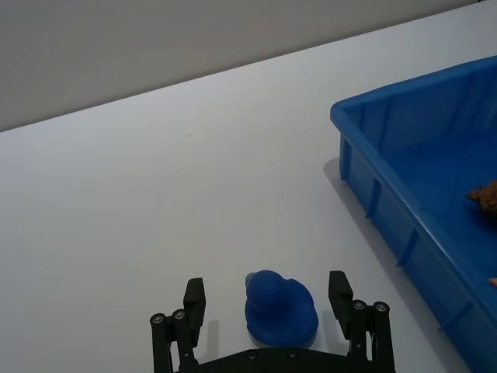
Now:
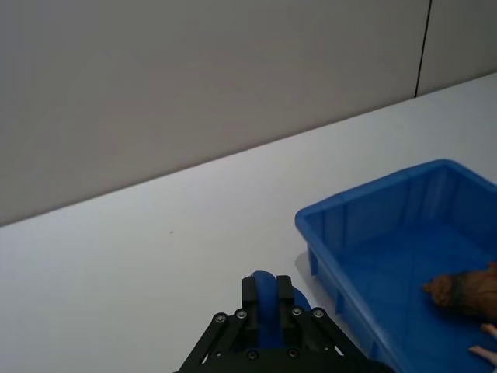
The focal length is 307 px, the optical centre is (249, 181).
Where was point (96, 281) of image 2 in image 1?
[116, 177]
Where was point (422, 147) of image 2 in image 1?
[484, 55]
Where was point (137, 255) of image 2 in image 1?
[157, 155]
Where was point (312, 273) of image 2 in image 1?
[342, 178]
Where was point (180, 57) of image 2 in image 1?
out of view
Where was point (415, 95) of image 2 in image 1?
[479, 0]
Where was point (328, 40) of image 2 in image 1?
out of view
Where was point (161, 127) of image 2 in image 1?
[183, 23]
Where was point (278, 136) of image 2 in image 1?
[312, 43]
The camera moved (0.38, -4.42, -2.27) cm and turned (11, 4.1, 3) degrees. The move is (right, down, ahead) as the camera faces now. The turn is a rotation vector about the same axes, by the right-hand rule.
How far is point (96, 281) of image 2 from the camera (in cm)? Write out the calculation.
Same point in image 1: (116, 177)
Lens distortion: small
With the camera's turn undone = (116, 177) rotated by (-11, -4.1, -3) degrees = (88, 245)
Shift in y = 245 - 281 = -36 px
Pixels from centre = 245 - 181 = 64 px
Depth = (focal length * move down - pixels from centre * move ahead) / shift = (307 * (-4.42) - 64 * (-2.27)) / (-36) = (-1356.94 - (-145.28)) / (-36) = -1211.66 / (-36) = 33.7 cm
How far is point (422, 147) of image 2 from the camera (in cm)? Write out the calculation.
Same point in image 1: (484, 55)
Lens distortion: small
With the camera's turn undone = (484, 55) rotated by (-11, -4.1, -3) degrees = (434, 114)
Shift in y = 114 - 147 = -33 px
Pixels from centre = 114 - 181 = -67 px
Depth = (focal length * move down - pixels from centre * move ahead) / shift = (307 * (-4.42) - (-67) * (-2.27)) / (-33) = (-1356.94 - 152.09) / (-33) = -1509.03 / (-33) = 45.7 cm
